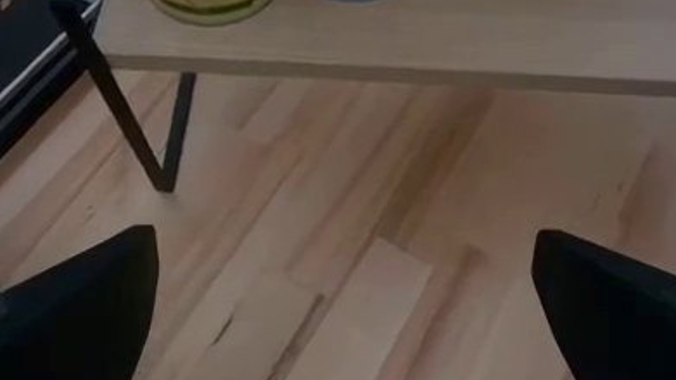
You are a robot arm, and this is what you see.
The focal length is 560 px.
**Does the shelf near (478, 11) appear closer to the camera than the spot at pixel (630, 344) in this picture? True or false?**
False.

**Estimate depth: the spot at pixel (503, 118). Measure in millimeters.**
The depth is 408 mm.

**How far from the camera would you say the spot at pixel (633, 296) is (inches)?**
3.3 in.

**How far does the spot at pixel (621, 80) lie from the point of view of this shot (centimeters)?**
24.7 cm, roughly.

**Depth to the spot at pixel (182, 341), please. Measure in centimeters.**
I'd say 33.5 cm.

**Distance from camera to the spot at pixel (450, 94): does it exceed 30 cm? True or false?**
True.

